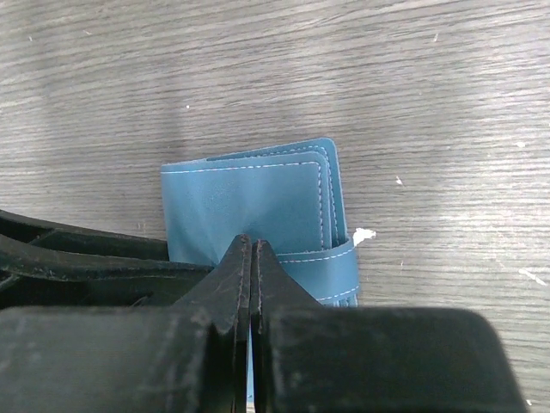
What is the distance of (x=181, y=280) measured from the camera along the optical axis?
14.3cm

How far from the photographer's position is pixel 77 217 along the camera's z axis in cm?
19.2

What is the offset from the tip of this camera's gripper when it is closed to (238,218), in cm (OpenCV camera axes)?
(-0.6, -1.3, 0.4)

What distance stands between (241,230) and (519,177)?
11.0cm

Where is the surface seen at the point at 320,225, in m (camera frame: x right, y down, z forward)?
(0.017, 0.008, 0.146)

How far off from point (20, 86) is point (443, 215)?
21.9 cm

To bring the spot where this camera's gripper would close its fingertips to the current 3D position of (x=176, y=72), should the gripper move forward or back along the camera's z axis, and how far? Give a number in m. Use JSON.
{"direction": "forward", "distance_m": 0.022}

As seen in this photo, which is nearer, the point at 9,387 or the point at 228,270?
the point at 9,387

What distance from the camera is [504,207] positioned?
146 millimetres

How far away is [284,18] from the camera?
0.157 metres

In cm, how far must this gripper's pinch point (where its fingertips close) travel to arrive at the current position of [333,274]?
3.4

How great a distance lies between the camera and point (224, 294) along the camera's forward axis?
89mm

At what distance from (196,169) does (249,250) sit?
0.045 meters

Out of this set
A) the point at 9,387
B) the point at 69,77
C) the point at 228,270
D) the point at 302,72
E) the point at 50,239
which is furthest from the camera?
the point at 69,77

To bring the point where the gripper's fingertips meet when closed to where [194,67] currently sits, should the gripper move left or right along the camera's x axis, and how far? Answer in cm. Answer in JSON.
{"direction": "left", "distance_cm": 2.8}

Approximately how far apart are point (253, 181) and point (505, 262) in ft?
0.343

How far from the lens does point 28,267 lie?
8.8cm

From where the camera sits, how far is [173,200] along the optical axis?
160 mm

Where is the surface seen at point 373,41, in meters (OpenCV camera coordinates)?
(0.039, -0.066, 0.150)

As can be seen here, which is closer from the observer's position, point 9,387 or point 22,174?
point 9,387

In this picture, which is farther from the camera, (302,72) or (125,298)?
(302,72)

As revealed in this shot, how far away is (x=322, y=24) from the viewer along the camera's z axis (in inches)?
6.06

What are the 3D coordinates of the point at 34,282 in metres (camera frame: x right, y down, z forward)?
(-0.063, 0.020, 0.094)

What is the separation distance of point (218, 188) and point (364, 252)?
0.068 meters

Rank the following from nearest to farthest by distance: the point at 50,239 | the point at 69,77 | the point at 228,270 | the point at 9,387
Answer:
the point at 9,387 < the point at 228,270 < the point at 50,239 < the point at 69,77

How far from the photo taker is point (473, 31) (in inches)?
5.59

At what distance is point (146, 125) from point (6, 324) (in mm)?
158
